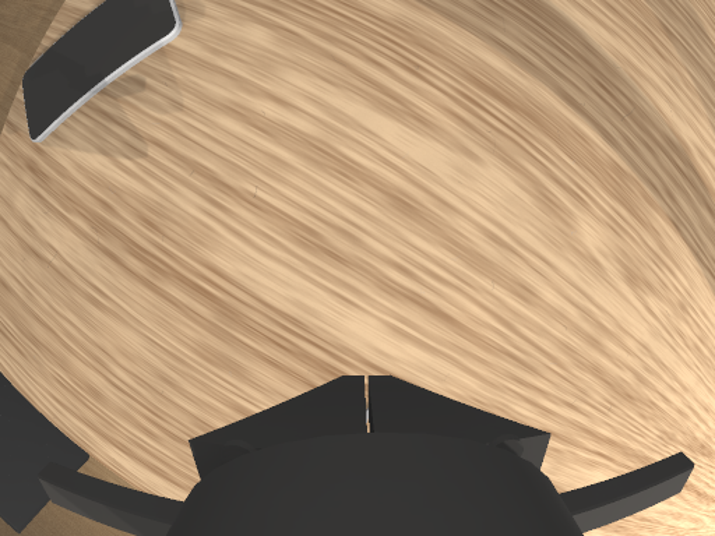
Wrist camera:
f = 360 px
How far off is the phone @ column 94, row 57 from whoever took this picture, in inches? The phone @ column 94, row 57 sits about 7.2 in away.
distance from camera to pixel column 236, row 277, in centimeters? It's about 22.0 cm away.
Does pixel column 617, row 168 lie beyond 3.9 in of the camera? Yes
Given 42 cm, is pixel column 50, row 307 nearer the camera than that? Yes
